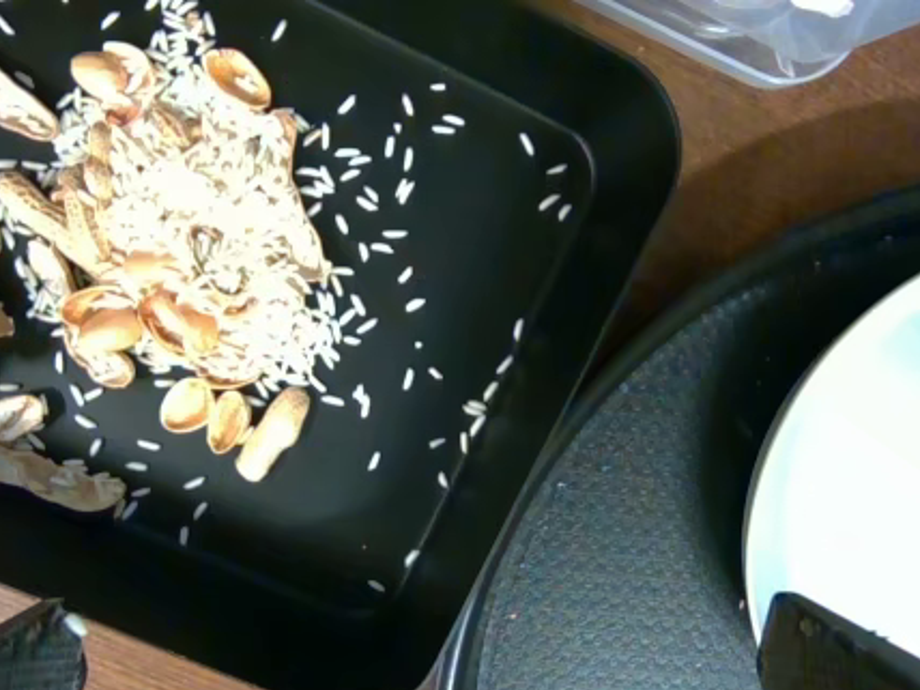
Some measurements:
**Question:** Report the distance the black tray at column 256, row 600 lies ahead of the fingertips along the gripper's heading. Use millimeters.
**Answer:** It's 96 mm.

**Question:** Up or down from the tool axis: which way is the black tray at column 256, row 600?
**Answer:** It's down in the gripper's frame.

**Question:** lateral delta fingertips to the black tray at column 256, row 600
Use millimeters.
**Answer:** Around 53 mm left.

